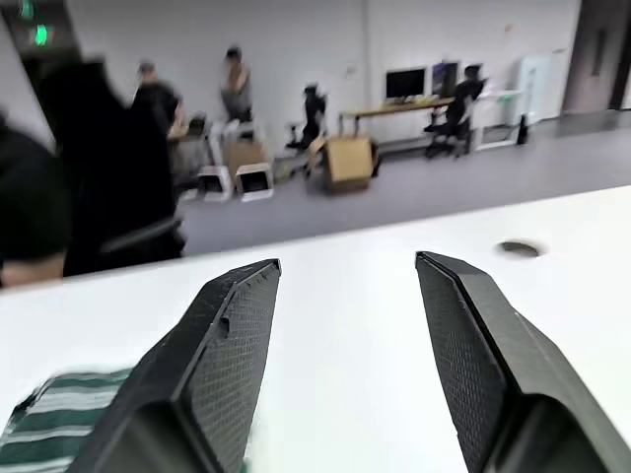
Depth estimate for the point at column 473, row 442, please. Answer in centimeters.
6.2
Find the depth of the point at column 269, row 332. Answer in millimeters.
93
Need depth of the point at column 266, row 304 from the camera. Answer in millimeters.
91
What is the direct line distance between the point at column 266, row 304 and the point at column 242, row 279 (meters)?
0.019
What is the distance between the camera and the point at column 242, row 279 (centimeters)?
7.4
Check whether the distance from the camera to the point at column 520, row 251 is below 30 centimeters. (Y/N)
N
